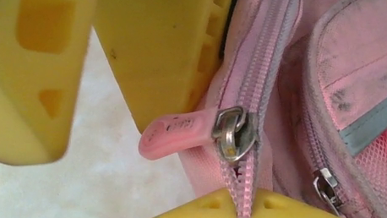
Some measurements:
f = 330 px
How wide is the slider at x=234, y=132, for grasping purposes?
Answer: 1.1 centimetres.
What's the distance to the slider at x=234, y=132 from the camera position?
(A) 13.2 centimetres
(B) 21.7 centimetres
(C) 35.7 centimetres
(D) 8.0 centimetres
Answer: D
